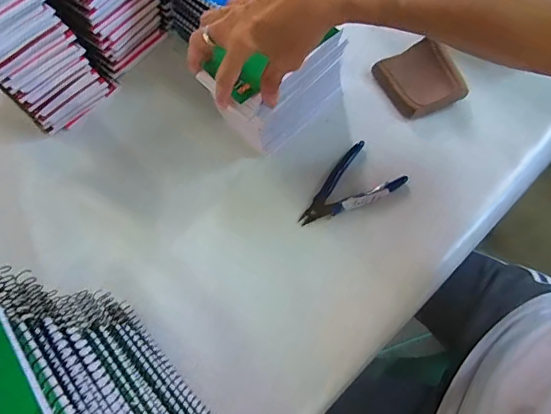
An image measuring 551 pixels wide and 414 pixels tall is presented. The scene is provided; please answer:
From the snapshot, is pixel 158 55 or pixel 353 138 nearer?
pixel 353 138

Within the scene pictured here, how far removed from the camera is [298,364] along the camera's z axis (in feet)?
1.276

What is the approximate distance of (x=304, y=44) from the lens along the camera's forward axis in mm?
324

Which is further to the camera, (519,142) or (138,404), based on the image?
(519,142)

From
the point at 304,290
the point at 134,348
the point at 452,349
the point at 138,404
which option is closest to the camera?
the point at 138,404

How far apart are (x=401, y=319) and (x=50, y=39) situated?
471 millimetres

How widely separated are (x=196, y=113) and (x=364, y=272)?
278mm

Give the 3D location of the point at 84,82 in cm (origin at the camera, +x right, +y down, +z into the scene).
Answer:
(-22.9, -15.0, 50.1)

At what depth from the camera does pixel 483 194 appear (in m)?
0.440

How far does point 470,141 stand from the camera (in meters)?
0.463

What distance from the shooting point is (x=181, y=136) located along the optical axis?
0.488m

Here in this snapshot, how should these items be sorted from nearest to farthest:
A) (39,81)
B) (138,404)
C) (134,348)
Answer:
(138,404), (134,348), (39,81)

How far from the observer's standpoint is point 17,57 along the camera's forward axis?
1.423 ft

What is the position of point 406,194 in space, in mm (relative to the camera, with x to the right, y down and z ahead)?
(145, -13, 445)

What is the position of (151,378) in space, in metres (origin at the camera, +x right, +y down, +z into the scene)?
(-0.102, 0.142, 0.342)

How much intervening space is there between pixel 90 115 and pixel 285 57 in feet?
0.995

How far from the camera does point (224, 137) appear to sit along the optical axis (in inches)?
19.22

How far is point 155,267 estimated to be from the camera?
43.0cm

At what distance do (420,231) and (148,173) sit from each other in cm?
31.0

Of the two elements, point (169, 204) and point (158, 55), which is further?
point (158, 55)

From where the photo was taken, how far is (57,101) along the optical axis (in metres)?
0.493

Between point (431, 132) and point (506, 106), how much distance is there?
89mm

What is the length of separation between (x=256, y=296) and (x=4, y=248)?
0.281m
